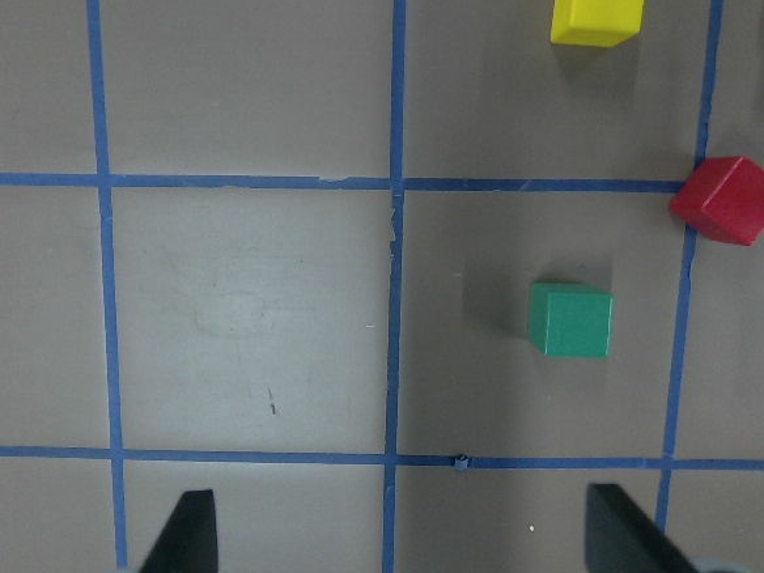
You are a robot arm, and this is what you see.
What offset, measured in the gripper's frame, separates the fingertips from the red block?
Right by 10.2 inches, up by 3.4 inches, forward by 11.5 inches.

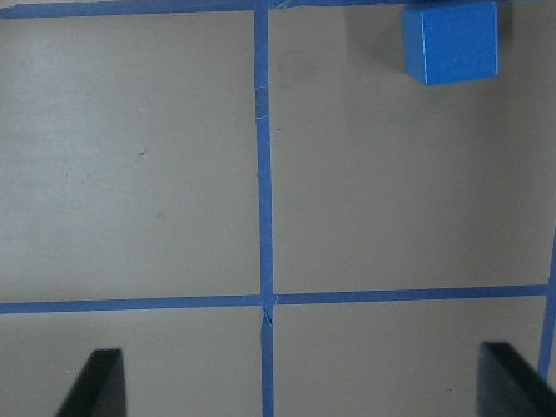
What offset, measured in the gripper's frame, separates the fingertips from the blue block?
Right by 4.5 inches, up by 4.4 inches, forward by 8.8 inches.

